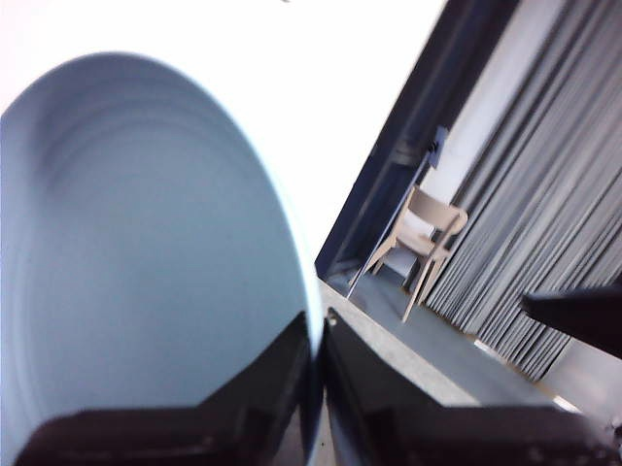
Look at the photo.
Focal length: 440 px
**From where the camera stands, is point 247,350 or point 34,264 closer?**
point 247,350

**Compute the depth of point 367,440 in camera coordinates. Give it in cm. Just the number.**
7.1

**What's the z-distance of point 53,84 from the camera, in cm? Just the number.**
17.2

